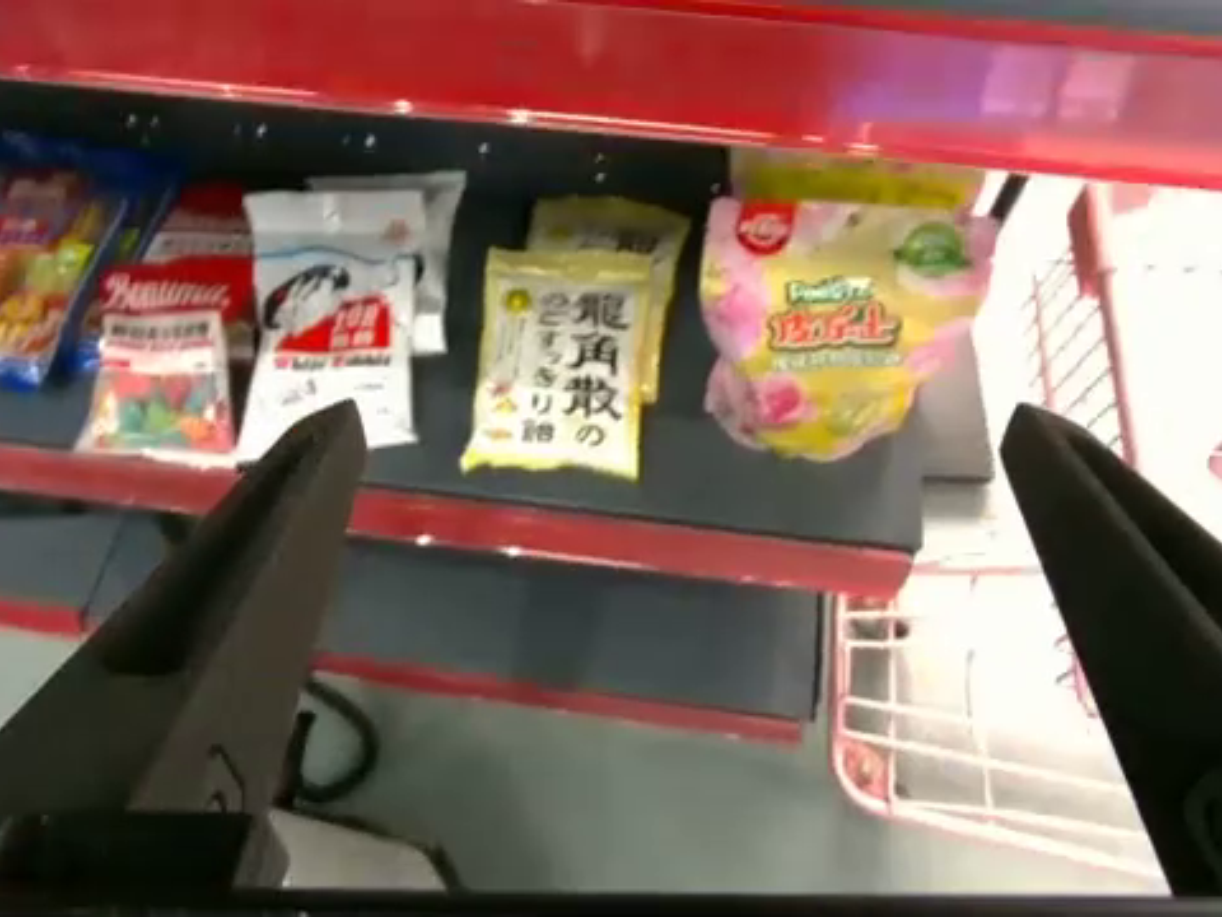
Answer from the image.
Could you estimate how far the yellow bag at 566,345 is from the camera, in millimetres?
roughly 666mm

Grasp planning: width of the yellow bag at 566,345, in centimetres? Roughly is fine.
roughly 13cm

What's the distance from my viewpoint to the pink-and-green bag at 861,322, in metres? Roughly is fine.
roughly 0.54m

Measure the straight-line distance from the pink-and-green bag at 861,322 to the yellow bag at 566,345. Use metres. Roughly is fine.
roughly 0.24m

